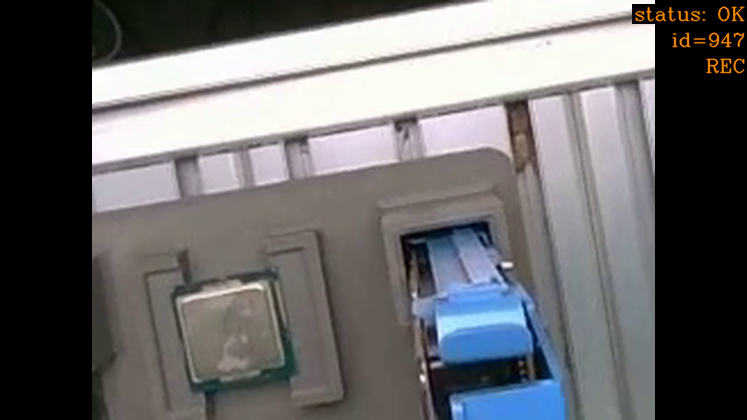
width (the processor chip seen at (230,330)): 4 cm
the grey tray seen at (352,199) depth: 31 cm
